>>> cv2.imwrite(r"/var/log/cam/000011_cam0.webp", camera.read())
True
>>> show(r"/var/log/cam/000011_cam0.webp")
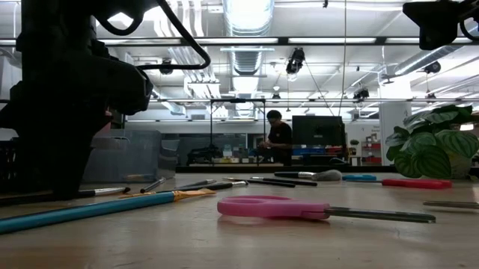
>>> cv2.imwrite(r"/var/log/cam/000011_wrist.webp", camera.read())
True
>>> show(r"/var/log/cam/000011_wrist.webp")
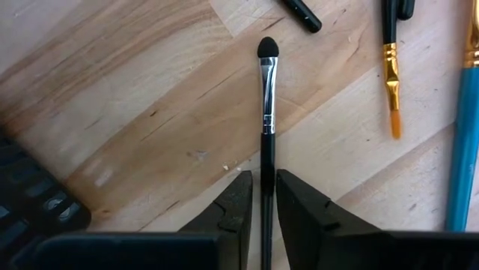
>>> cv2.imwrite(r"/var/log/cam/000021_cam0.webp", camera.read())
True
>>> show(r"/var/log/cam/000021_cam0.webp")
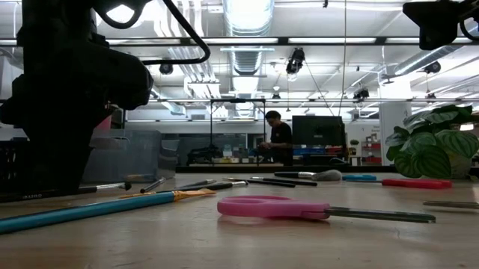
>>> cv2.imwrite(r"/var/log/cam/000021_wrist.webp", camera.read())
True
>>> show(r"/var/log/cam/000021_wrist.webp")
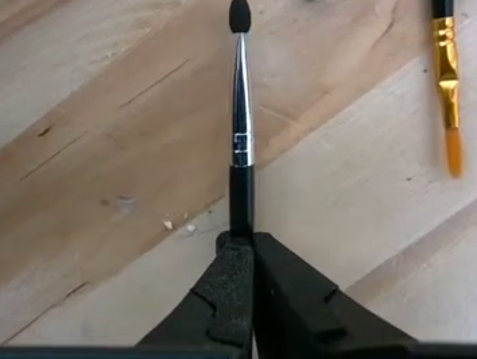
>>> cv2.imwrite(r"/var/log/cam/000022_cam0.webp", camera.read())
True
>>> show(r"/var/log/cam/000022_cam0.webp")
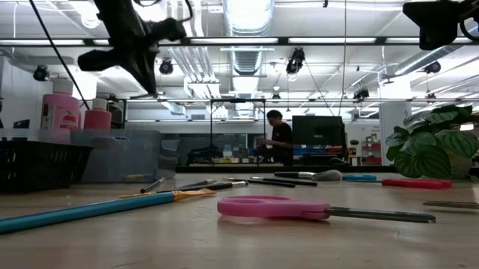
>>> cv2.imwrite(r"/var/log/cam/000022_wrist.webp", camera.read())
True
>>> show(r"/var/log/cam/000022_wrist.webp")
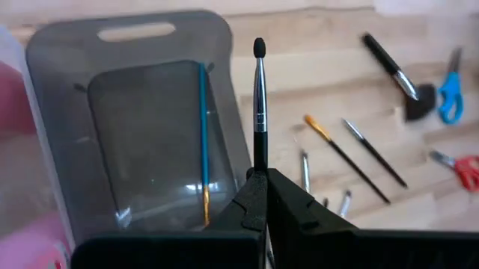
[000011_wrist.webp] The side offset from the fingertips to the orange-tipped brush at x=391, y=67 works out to two inches right.
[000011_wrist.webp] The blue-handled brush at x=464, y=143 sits four inches from the camera.
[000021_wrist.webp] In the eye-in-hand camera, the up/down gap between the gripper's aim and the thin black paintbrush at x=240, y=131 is one inch up.
